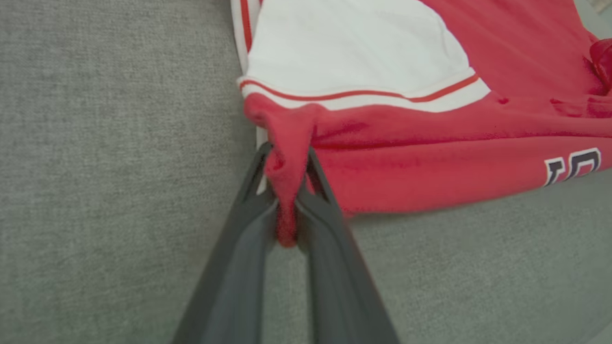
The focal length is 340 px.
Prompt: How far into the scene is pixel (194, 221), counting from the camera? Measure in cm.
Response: ~11.9 centimetres

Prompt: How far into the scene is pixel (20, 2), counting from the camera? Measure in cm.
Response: ~11.0 centimetres

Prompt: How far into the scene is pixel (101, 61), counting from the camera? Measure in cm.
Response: ~11.8 centimetres

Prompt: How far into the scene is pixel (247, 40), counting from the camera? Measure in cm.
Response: ~14.8 centimetres

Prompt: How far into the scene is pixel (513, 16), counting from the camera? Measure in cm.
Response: ~29.3 centimetres

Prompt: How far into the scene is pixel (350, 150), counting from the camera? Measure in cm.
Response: ~14.5 centimetres

